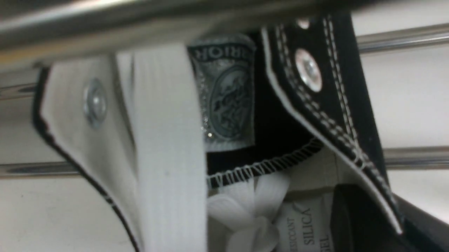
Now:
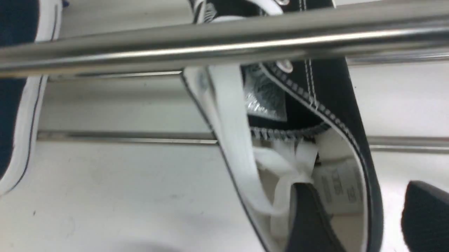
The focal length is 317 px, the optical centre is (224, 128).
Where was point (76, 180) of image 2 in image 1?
[36, 230]
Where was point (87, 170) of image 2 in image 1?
[48, 216]
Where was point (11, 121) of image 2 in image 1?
out of view
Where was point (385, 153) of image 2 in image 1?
[400, 168]
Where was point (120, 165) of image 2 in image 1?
[84, 207]
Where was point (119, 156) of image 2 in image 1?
[82, 197]
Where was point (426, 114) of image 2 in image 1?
[446, 115]
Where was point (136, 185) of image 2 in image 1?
[105, 231]
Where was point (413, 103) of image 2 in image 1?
[428, 102]
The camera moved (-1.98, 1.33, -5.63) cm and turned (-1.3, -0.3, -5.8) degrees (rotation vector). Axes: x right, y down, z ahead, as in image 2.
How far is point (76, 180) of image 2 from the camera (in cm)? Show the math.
Same point in image 1: (36, 230)
Lens distortion: small
Without the rotation = (36, 230) rotated by (1.3, 0.3, 5.8) degrees = (31, 203)
Parallax in x = 31 - 76 = -45 px
Pixels from centre = 31 - 224 = -193 px
Depth = (focal length * move right - pixels from centre * move ahead) / parallax = (317 * (-1.98) - (-193) * (-5.63)) / (-45) = (-627.66 - 1086.59) / (-45) = -1714.25 / (-45) = 38.1 cm
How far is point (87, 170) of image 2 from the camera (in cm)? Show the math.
Same point in image 1: (48, 216)
Lens distortion: small
Without the rotation = (48, 216) rotated by (1.3, 0.3, 5.8) degrees = (44, 190)
Parallax in x = 44 - 87 = -43 px
Pixels from centre = 44 - 224 = -180 px
Depth = (focal length * move right - pixels from centre * move ahead) / parallax = (317 * (-1.98) - (-180) * (-5.63)) / (-43) = (-627.66 - 1013.4) / (-43) = -1641.06 / (-43) = 38.2 cm
